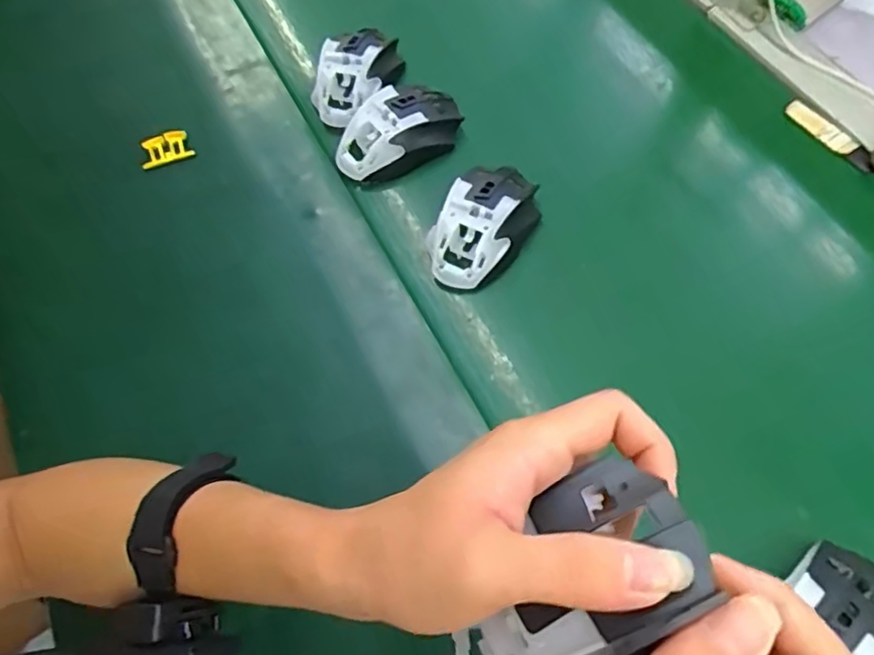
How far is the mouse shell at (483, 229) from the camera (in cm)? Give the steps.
Edges: (516, 169), (438, 284)
Real size ≈ 10.7 cm
Apparent size = √((516 − 438)² + (284 − 169)²) = 139 px
Focal length ≈ 630 px
Distance from the camera = focal length × real size ÷ apparent size = 630 × 10.7 ÷ 139 = 48.5 cm
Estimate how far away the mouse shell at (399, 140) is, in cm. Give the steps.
Edges: (335, 162), (455, 101)
Real size ≈ 11.3 cm
Apparent size = √((455 − 335)² + (162 − 101)²) = 135 px
Distance from the camera = focal length × real size ÷ apparent size = 630 × 11.3 ÷ 135 = 52.7 cm
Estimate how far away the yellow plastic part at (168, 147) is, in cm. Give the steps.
Edges: (141, 166), (194, 150)
Real size ≈ 4.8 cm
Apparent size = √((194 − 141)² + (166 − 150)²) = 55 px
Distance from the camera = focal length × real size ÷ apparent size = 630 × 4.8 ÷ 55 = 55.0 cm
